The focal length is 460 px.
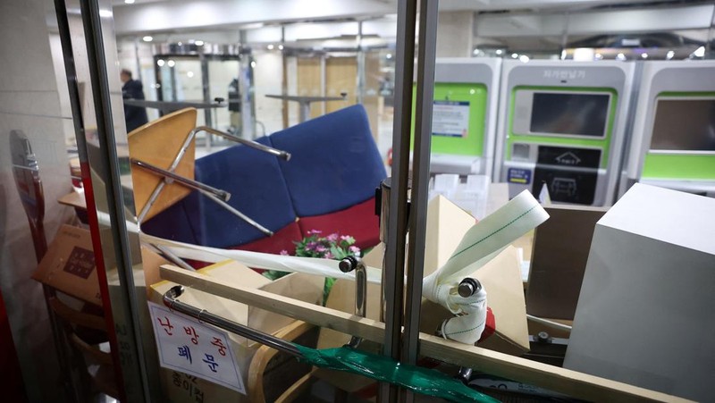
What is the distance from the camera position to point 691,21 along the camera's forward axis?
15.2ft

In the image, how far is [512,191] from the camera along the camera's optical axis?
9.34 ft

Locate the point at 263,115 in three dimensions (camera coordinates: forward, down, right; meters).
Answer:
(7.03, -1.30, -1.43)

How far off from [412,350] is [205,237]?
4.43 feet

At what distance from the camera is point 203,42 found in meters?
7.02

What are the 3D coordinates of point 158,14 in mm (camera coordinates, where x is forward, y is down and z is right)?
(6664, -2682, -2855)

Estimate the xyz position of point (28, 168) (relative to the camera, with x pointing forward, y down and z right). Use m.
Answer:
(1.64, -0.12, -1.16)

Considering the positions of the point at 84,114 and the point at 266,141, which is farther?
the point at 266,141

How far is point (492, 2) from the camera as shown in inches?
197

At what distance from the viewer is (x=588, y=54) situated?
5.15 m

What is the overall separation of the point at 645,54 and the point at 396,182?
17.2 feet

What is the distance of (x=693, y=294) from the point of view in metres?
0.74

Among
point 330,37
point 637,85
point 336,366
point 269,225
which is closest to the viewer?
point 336,366

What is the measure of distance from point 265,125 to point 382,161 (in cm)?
493

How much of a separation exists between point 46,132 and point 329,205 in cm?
113

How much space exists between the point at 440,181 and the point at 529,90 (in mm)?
1157

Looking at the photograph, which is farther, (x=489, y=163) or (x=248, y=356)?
(x=489, y=163)

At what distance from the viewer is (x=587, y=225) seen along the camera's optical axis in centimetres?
108

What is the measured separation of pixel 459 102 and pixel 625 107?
93cm

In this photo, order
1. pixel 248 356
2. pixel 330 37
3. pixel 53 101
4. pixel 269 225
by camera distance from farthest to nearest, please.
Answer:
pixel 330 37 > pixel 269 225 > pixel 53 101 > pixel 248 356

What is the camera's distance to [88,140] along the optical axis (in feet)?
3.70

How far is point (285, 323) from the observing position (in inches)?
44.7

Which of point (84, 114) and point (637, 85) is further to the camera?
point (637, 85)
